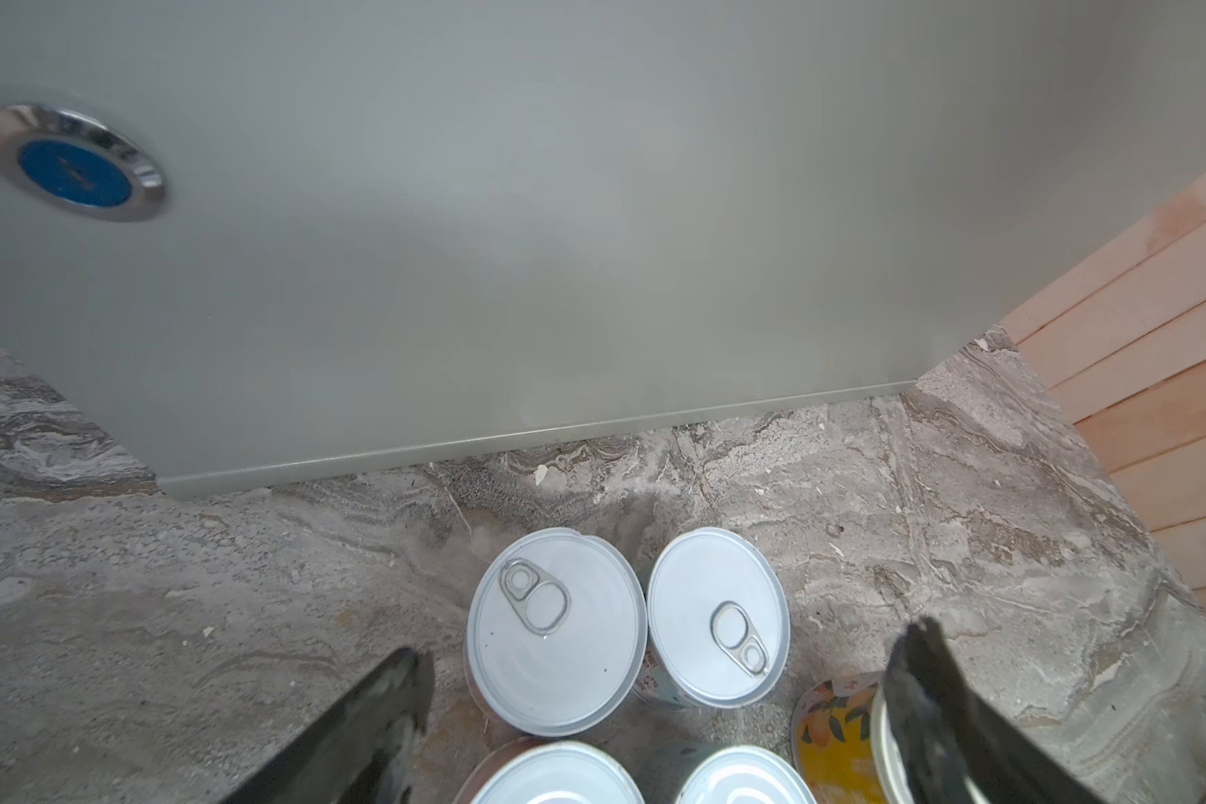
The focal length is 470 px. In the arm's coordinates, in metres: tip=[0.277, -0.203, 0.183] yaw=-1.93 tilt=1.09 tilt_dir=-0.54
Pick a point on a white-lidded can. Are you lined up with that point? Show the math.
White-lidded can: at (557, 620)
Going straight down, the gripper lands at: (550, 706)
Error right in the image ≈ -0.001 m
Error up in the image ≈ 0.028 m
Image right, in the arm's axes = (cos(yaw), sin(yaw)) = (cos(-1.93), sin(-1.93)) = (-0.352, -0.936)
Image up, in the arm's axes = (-sin(yaw), cos(yaw)) = (0.936, -0.352)
Move = error right * image right + error up * image up = -0.001 * (-0.352, -0.936) + 0.028 * (0.936, -0.352) = (0.027, -0.009) m
Goal = tip + move = (0.277, -0.203) + (0.027, -0.009) = (0.304, -0.212) m
Distance to move = sqrt(0.027^2 + (-0.009)^2) = 0.028 m
Lined up (within 0.02 m)? 0.028 >= 0.02, so no
